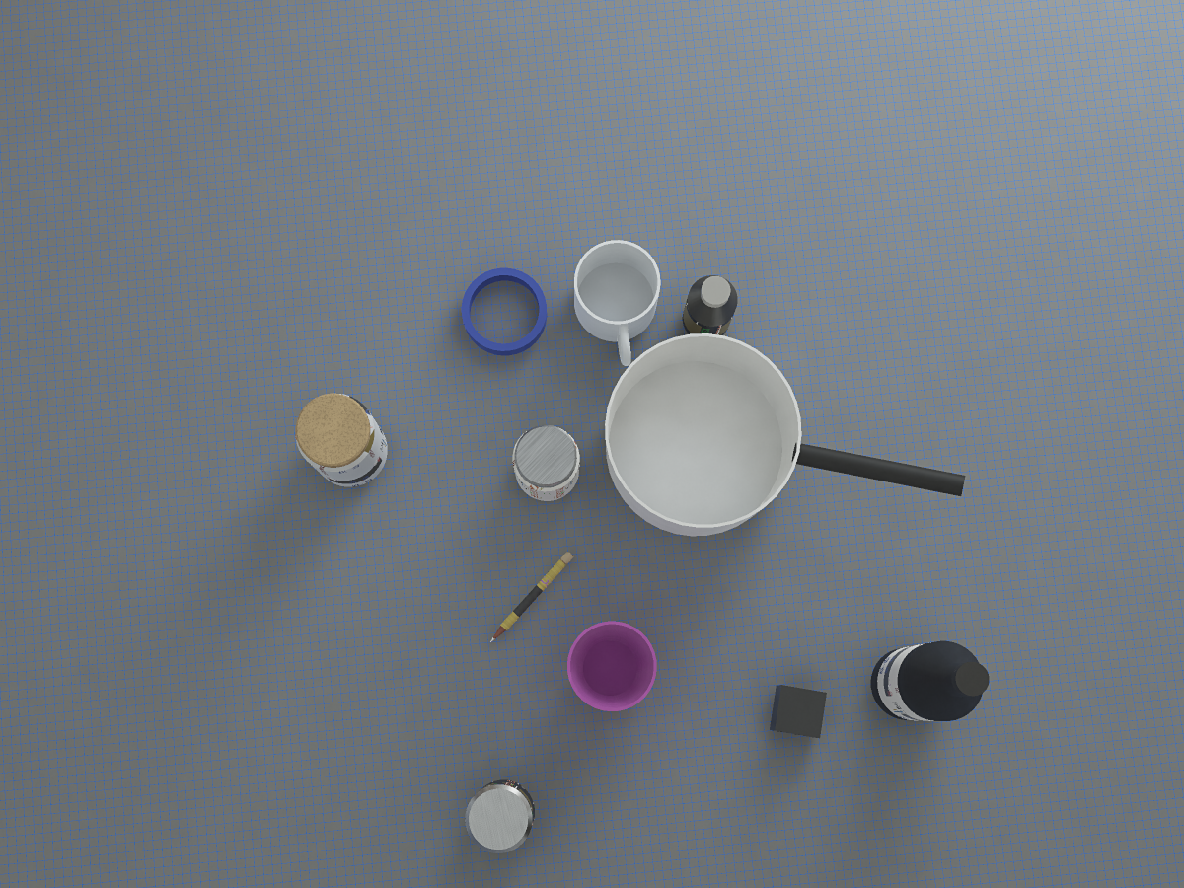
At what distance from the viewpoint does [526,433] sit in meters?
1.73

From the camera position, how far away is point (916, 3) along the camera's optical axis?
6.304ft

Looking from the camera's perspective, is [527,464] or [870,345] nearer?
[527,464]

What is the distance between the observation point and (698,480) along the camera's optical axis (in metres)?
1.83

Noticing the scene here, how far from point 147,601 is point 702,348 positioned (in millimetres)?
647

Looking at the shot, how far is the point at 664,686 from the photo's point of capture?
180.0cm

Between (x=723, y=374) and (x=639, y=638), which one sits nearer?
(x=639, y=638)

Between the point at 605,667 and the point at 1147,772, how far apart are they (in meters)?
0.58

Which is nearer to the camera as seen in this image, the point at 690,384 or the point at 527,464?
the point at 527,464

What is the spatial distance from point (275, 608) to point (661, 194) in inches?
24.26

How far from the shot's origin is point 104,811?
1.77m

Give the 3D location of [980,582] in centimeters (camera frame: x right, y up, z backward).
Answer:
(41.6, -14.8, -182.1)

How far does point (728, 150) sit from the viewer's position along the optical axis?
1892 mm

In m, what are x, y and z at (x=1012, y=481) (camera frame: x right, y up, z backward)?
(0.455, -0.040, -1.839)

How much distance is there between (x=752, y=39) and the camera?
1913 millimetres

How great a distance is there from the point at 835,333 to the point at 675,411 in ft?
0.65

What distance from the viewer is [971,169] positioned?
189.2cm

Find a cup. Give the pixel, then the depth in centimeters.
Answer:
(612,666), 179.9 centimeters
